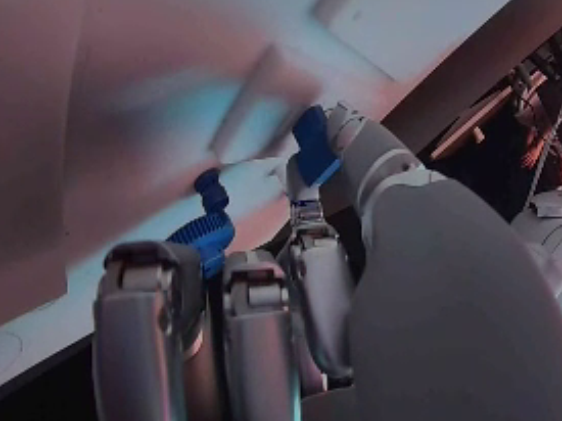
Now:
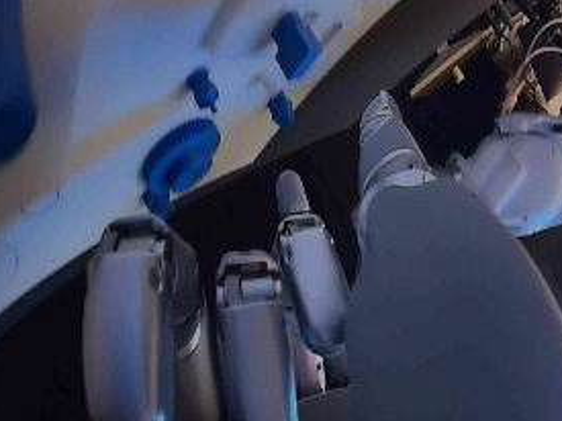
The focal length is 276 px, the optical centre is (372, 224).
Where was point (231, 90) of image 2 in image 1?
[245, 186]
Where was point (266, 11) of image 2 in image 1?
[278, 111]
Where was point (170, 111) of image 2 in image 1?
[178, 211]
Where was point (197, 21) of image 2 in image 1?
[200, 128]
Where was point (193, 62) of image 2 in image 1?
[199, 168]
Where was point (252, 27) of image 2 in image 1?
[263, 128]
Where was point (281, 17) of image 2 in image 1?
[294, 115]
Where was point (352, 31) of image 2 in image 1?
[373, 117]
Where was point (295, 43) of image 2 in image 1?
[310, 149]
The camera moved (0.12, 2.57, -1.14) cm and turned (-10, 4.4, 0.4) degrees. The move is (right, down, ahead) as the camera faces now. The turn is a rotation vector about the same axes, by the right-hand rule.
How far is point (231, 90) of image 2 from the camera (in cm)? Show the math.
Same point in image 1: (245, 186)
Lens distortion: too large to triangulate
Depth by eye ≈ 16.6 cm
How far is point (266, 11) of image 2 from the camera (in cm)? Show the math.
Same point in image 1: (278, 111)
Lens distortion: too large to triangulate
Depth by eye ≈ 11.4 cm
